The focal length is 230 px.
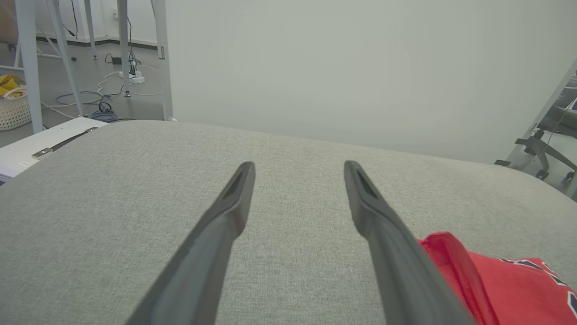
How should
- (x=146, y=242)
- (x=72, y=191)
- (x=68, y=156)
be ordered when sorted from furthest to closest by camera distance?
(x=68, y=156)
(x=72, y=191)
(x=146, y=242)

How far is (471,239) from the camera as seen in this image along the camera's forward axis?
11.72 inches

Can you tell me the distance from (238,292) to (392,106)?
2.188ft

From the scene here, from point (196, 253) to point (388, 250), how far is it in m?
0.056

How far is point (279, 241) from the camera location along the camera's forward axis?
0.252 metres

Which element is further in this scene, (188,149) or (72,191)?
(188,149)

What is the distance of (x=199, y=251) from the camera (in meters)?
0.065

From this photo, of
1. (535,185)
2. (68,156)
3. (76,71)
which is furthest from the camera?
(76,71)

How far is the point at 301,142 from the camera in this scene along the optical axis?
1.537 ft

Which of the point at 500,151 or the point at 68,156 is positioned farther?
the point at 500,151

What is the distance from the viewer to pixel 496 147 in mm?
761

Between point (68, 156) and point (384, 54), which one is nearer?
point (68, 156)

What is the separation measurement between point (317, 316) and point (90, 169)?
341 mm

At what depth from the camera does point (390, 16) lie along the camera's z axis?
21.63 inches

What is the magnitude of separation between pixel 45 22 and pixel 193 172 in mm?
3111

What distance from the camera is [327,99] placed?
2.216 ft

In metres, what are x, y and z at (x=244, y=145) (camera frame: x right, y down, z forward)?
(-0.081, -0.032, 0.413)

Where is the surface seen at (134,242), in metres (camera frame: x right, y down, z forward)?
(-0.153, 0.079, 0.225)

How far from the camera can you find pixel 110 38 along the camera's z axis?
261.2 cm

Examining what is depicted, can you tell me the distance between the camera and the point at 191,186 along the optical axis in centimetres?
30.0

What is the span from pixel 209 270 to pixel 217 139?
0.380 meters

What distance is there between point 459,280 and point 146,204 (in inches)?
12.89

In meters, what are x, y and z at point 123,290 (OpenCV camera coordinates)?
(-0.140, 0.109, 0.190)
